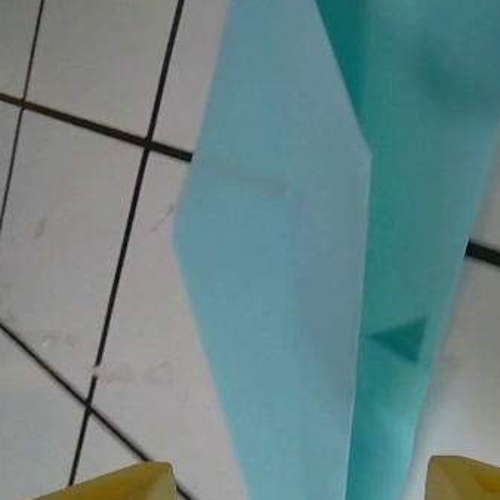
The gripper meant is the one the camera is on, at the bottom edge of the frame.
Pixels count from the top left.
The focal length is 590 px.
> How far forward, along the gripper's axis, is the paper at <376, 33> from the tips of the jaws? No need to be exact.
8 cm along the approach axis.
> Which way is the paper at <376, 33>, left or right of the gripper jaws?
From what I can see, right.
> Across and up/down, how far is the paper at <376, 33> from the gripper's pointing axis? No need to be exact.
The gripper should go 2 cm right and 6 cm up.
